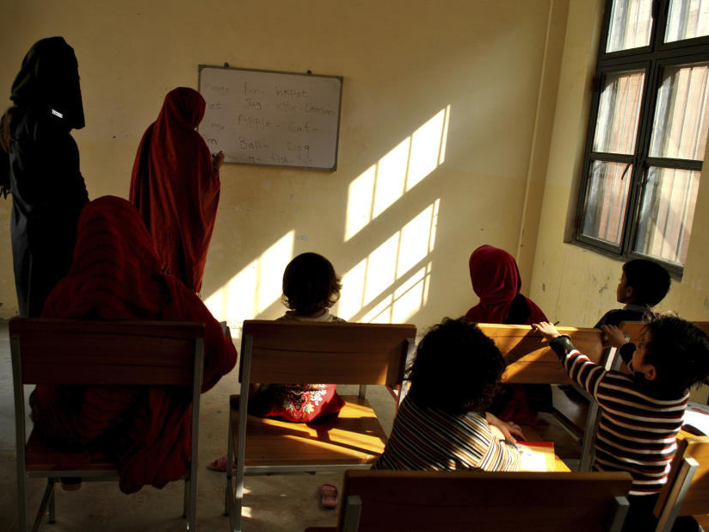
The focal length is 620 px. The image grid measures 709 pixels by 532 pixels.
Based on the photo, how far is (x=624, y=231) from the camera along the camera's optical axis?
143 inches

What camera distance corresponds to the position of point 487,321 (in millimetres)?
2413

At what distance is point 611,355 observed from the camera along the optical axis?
201 cm

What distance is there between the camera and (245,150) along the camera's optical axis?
4.12 m

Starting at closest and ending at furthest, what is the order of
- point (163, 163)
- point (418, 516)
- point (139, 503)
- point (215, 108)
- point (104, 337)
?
point (418, 516) → point (104, 337) → point (139, 503) → point (163, 163) → point (215, 108)

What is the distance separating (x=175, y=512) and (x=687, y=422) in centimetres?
179

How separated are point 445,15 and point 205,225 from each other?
2.24 metres

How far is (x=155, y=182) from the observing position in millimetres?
3109

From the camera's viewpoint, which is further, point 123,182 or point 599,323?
point 123,182

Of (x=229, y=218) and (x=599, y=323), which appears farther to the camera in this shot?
(x=229, y=218)

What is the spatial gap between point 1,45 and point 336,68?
6.74 ft

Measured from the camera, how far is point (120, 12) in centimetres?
389

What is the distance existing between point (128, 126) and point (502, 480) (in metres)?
3.65

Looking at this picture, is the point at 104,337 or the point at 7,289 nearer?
the point at 104,337

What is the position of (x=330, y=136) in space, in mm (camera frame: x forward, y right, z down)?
(4190, -159, -874)

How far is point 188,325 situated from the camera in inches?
60.5

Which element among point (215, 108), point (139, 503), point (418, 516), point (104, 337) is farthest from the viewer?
point (215, 108)

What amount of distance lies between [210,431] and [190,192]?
3.87ft

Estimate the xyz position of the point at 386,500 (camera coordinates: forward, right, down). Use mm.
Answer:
(1031, 54, 390)

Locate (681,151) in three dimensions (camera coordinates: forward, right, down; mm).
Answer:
(3247, 1726, -606)

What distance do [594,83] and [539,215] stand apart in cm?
99

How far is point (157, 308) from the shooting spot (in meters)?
1.73

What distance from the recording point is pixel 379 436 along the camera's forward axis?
2089mm
